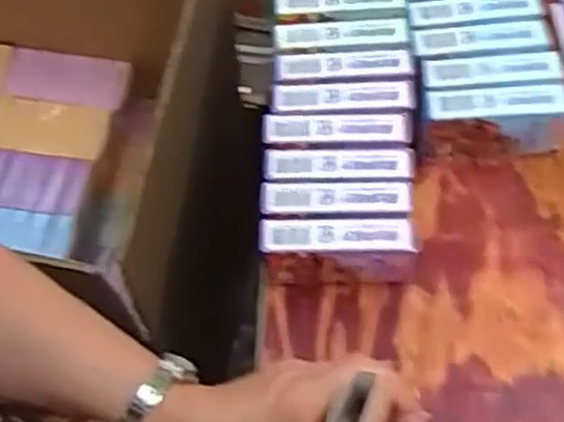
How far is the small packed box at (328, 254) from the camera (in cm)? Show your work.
Endpoints: (261, 250), (416, 250)
Actual size ≈ 9.8 cm
Apparent size = 416 − 261 = 155 px
Focal length ≈ 830 px
Distance from the camera = focal length × actual size / apparent size = 830 × 9.8 / 155 = 52.5 cm
